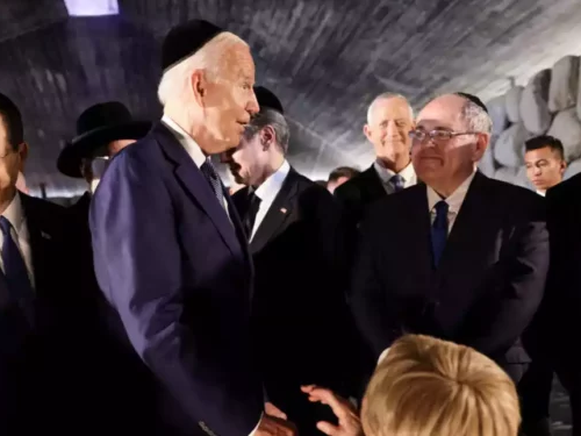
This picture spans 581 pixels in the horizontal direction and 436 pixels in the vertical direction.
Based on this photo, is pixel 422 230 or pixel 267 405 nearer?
pixel 267 405

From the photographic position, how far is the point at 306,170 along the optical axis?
6796 mm

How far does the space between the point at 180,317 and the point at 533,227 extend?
0.97 metres

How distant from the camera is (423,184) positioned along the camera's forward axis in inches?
79.0

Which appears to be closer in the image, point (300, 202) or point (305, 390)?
point (305, 390)

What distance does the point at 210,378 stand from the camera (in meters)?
1.31

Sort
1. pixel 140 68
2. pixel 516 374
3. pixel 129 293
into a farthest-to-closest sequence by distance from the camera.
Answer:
pixel 140 68 → pixel 516 374 → pixel 129 293

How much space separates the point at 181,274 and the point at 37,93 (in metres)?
5.37

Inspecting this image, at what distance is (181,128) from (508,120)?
14.3 ft

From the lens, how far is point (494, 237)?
1831 millimetres

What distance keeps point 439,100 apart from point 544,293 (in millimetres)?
588

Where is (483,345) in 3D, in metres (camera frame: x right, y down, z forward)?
(0.47, 0.31, 1.76)

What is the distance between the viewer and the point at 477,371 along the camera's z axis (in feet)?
3.12

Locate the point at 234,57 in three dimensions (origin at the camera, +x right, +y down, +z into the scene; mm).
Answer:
(-116, -331, 1460)

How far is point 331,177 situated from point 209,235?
296 cm

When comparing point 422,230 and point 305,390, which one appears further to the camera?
point 422,230

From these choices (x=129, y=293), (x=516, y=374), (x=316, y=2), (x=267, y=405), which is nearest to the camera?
(x=129, y=293)

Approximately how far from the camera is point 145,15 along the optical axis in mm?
5383

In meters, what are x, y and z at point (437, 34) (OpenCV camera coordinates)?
(0.88, -1.10, 4.31)

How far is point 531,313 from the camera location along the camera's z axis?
5.89ft

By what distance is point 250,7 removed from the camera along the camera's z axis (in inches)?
177

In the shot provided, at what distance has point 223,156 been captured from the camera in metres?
2.41

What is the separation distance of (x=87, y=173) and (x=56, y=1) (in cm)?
341
